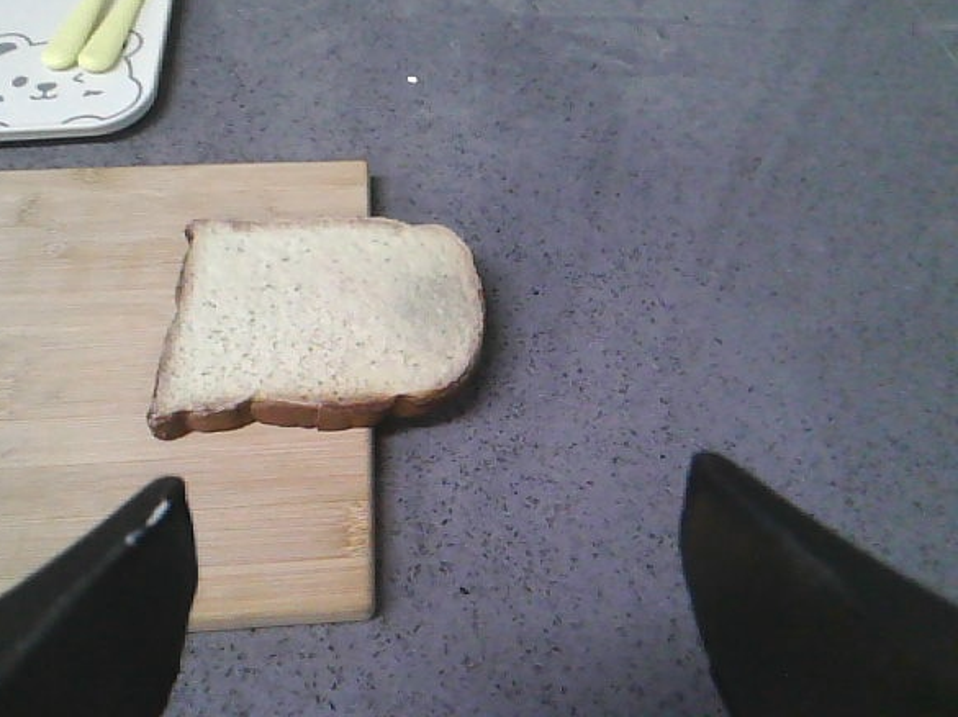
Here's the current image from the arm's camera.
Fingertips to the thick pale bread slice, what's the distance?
240 mm
